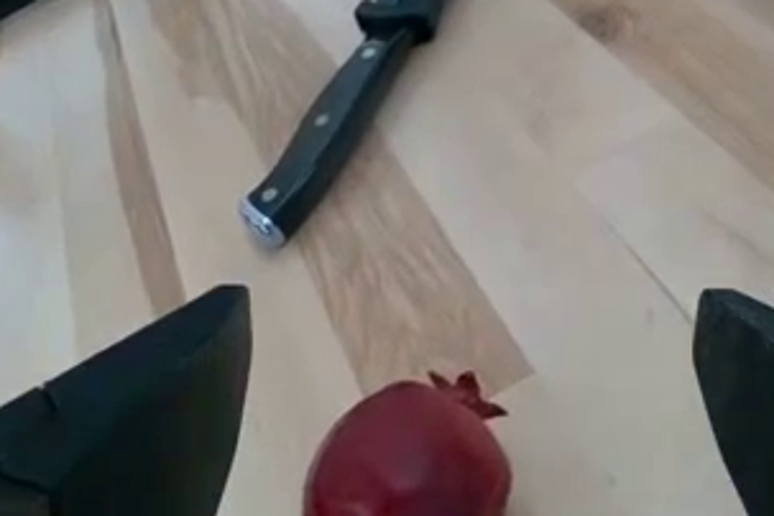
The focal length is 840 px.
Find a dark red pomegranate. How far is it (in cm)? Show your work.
Location: (409, 468)
Opposite edges: (305, 489), (509, 489)
Span in pixels = 509 - 305 = 204 px
Actual span ≈ 4.5 cm
Depth = focal length * actual span / span in pixels = 840 * 4.5 / 204 = 18.5 cm
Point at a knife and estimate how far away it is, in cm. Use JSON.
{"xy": [399, 19], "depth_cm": 33.5}
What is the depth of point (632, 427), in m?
0.206
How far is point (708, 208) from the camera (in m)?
0.243
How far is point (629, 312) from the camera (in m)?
0.229
